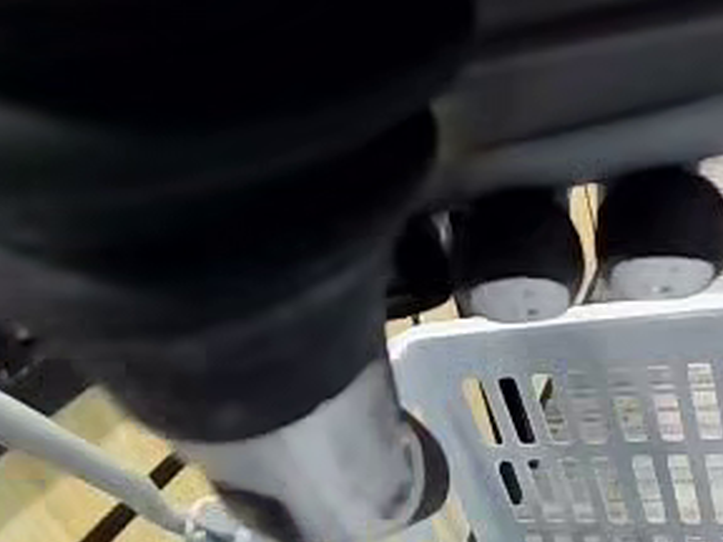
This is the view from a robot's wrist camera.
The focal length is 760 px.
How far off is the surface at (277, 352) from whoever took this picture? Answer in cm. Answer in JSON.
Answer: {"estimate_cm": 7.1}
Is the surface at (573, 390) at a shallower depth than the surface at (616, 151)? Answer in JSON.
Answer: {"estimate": false}
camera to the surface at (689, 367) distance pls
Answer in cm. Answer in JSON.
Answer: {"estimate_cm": 27.6}
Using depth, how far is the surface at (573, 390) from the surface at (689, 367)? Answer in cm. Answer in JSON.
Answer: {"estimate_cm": 4.6}
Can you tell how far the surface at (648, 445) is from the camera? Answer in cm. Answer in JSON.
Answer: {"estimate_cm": 28.5}
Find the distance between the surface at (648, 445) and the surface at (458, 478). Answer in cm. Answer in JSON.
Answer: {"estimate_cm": 8.3}
